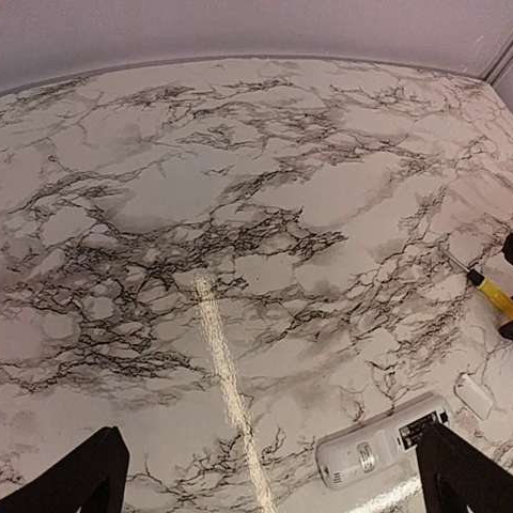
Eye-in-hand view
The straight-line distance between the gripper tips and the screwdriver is 15.6 inches.
